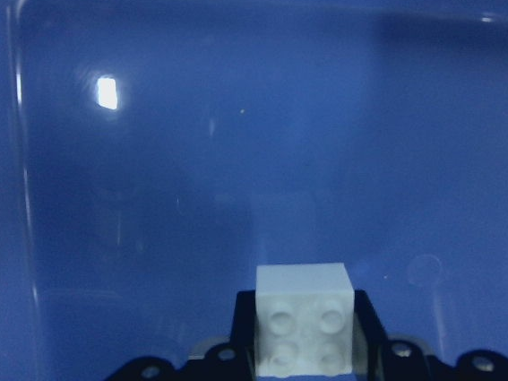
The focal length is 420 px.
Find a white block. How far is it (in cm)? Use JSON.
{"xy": [305, 300], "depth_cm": 12.8}
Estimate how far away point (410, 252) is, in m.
0.185
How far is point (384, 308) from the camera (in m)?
0.192
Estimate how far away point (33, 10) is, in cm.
15.0
